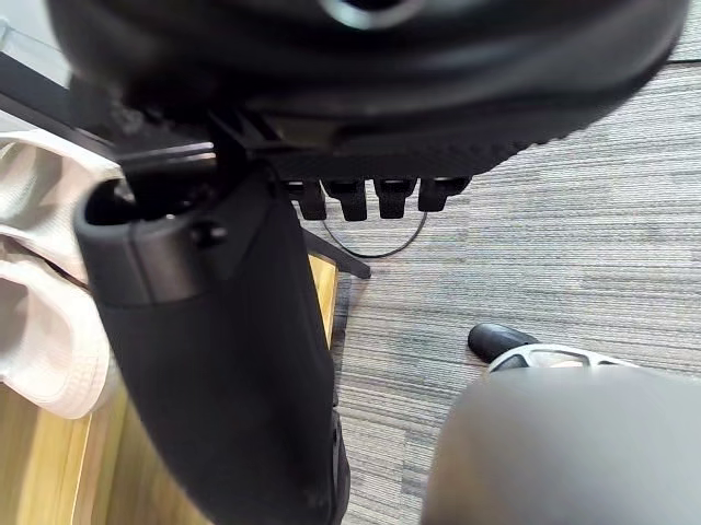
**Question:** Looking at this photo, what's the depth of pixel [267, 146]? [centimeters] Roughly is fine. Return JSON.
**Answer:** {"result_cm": 5}

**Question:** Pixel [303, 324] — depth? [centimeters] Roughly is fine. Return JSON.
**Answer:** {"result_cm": 6}

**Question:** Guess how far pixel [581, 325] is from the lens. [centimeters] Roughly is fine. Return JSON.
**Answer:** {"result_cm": 51}

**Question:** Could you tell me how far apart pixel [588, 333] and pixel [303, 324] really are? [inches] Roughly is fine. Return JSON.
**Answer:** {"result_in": 23}

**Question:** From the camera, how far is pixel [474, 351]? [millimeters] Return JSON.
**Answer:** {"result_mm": 554}

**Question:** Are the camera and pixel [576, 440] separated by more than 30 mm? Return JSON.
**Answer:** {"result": true}

